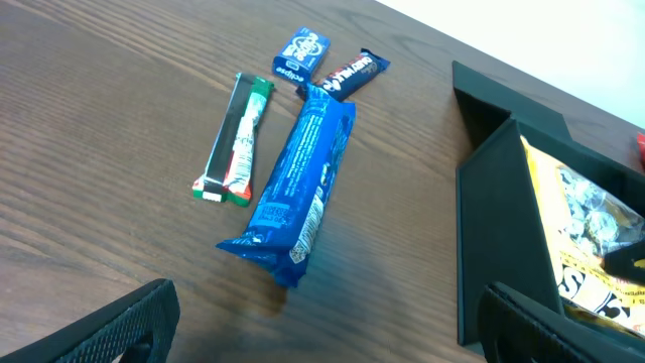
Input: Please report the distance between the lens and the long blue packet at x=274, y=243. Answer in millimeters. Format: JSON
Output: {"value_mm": 186}
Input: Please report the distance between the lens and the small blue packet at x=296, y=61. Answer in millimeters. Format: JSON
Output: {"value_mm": 324}
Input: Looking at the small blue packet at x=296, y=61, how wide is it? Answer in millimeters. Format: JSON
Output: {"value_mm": 39}
